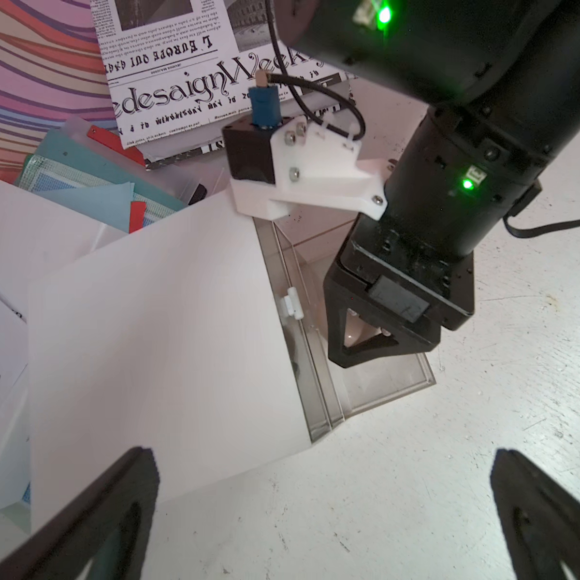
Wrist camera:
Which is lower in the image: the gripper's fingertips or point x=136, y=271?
The gripper's fingertips.
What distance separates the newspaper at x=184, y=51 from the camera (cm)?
34.6 cm.
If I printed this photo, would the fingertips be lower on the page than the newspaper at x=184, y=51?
Yes.
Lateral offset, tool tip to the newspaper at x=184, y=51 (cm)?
16.4 cm left.
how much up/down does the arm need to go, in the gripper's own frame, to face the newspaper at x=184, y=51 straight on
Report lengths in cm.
14.0 cm up.
